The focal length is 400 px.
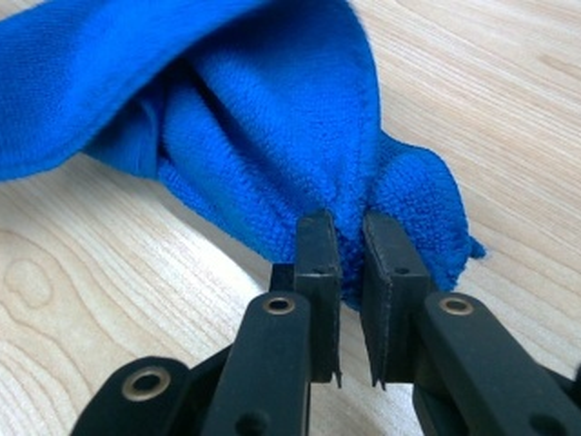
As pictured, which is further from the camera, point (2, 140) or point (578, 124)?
point (578, 124)

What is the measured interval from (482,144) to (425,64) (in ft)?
0.18

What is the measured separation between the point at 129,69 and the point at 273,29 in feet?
0.17

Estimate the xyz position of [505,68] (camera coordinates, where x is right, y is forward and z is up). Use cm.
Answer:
(10.3, 18.2, 7.2)

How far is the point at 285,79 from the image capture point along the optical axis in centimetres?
13.6

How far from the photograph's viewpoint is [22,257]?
6.01 inches

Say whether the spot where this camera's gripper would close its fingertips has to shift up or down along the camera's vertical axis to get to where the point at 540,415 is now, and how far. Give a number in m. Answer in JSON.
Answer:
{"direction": "down", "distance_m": 0.017}

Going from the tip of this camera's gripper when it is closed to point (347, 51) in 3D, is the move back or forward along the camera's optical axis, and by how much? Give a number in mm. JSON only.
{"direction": "forward", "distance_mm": 23}

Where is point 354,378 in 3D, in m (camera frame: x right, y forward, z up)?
(0.019, 0.117, -0.048)

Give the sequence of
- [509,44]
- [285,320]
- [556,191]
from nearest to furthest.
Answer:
[285,320] → [556,191] → [509,44]

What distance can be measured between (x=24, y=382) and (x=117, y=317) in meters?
0.03

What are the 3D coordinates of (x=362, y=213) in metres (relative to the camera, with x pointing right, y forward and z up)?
(0.019, 0.103, 0.001)

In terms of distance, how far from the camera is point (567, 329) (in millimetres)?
118

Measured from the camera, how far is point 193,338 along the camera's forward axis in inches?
5.07

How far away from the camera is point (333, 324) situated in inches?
2.98

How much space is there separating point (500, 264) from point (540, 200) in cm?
3.3

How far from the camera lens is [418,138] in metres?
0.16

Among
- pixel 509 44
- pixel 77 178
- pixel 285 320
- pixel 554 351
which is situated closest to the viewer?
pixel 285 320

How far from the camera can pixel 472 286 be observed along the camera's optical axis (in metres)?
0.13

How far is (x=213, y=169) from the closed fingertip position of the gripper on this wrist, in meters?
0.05

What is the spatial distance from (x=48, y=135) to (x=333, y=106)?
95 mm

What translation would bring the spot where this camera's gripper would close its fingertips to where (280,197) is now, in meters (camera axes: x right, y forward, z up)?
(-0.018, 0.009, 0.013)

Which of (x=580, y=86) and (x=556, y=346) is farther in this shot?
(x=580, y=86)

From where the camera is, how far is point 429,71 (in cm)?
18.6

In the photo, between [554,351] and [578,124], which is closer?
[554,351]

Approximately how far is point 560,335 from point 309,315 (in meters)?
0.10

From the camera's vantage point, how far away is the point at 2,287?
0.480 feet
